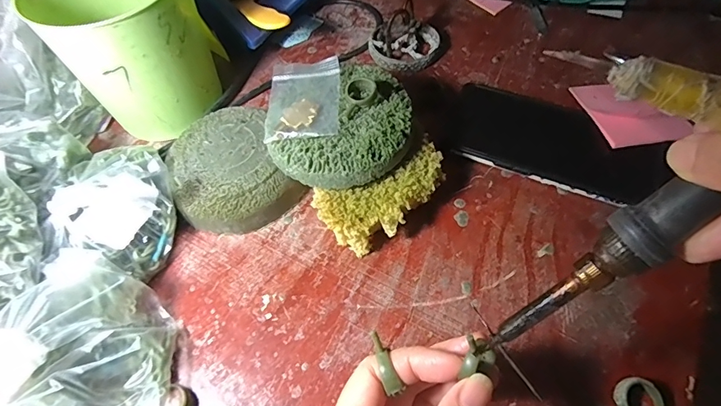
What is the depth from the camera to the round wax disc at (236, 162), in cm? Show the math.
Edges: (200, 118), (260, 228)
Actual size parallel to the image plane ≈ 9.7 cm
Size in the image = √((260 - 200)² + (228 - 118)²) = 125 px
Focal length ≈ 420 px
Depth = focal length · actual size / size in the image = 420 · 9.7 / 125 = 32.6 cm
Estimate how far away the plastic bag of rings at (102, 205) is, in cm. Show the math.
Edges: (144, 145), (145, 282)
Actual size parallel to the image plane ≈ 9.9 cm
Size in the image = √((145 - 144)² + (282 - 145)²) = 137 px
Depth = focal length · actual size / size in the image = 420 · 9.9 / 137 = 30.4 cm
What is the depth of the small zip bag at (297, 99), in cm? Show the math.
Edges: (336, 55), (265, 143)
Actual size parallel to the image plane ≈ 8.0 cm
Size in the image = √((336 - 265)² + (143 - 55)²) = 113 px
Depth = focal length · actual size / size in the image = 420 · 8.0 / 113 = 29.7 cm
